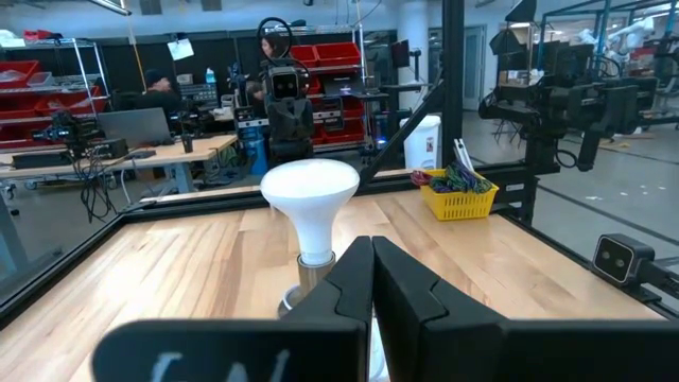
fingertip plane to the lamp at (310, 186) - 0.191 m.
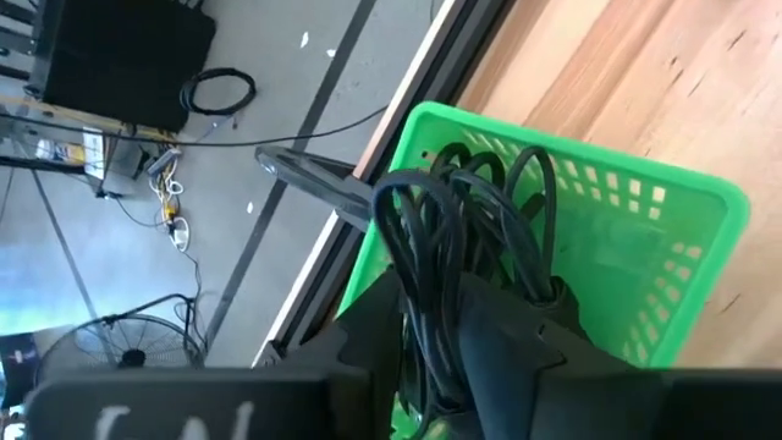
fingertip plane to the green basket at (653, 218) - 0.048 m.
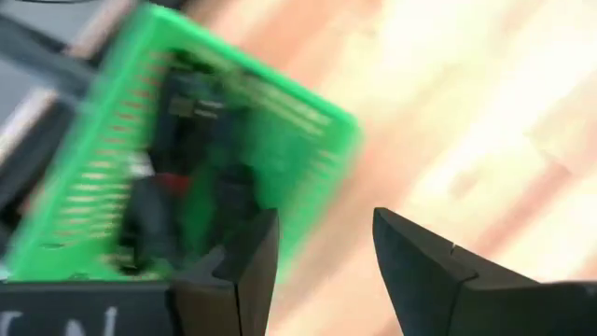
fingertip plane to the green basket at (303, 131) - 0.085 m.
